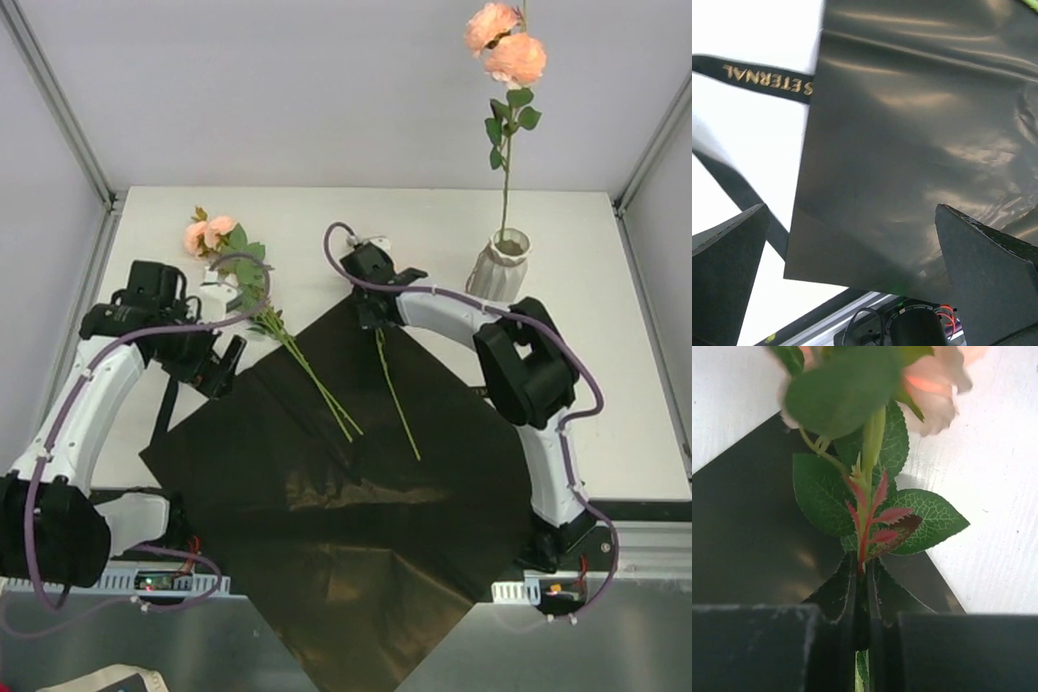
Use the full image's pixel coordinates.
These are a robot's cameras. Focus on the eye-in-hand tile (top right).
Operator: Compute the depth of the ribbon seen at (767, 72) in camera coordinates. Answer in centimetres. Leave out the unit.
Robot: 22.8
Operator: camera to pixel (1036, 68) distance pls
Answer in centimetres. Leave out the unit.
Robot: 25.3
Operator: pixel (868, 233) further than 60 centimetres from cam
Reply YES or NO.
Robot: NO
Operator: Pixel (869, 39) — depth? Answer in centimetres. Leave out the unit.
Robot: 22.5
Operator: Give me the depth of pixel (841, 140). Answer in centimetres. Leave out the unit.
Robot: 25.7
Operator: Camera distance of pixel (758, 220)? Answer in centimetres. Leave out the unit.
Robot: 13.2
Operator: Determine whether pixel (829, 307) is positioned at a distance of less than 20 centimetres from the camera. Reply YES or NO.
Robot: NO
Operator: distance from camera to pixel (930, 293)? Answer in centimetres. Leave out the unit.
Robot: 33.8
